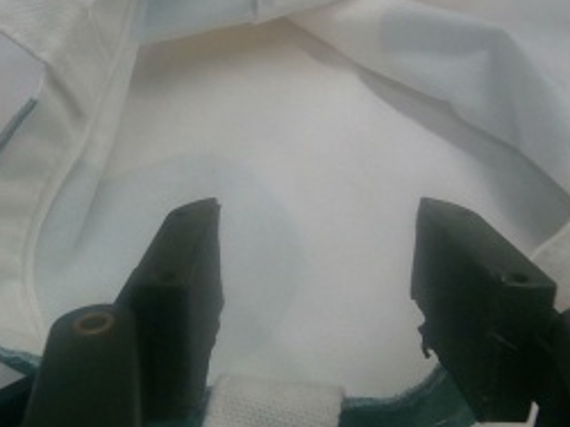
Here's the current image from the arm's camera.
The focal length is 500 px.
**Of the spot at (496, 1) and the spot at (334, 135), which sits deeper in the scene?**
spot at (496, 1)

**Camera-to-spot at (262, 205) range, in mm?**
191

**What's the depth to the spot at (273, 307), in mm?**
170

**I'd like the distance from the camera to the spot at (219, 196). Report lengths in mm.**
195

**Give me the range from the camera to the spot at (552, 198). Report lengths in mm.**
191

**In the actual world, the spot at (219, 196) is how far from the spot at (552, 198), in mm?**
129

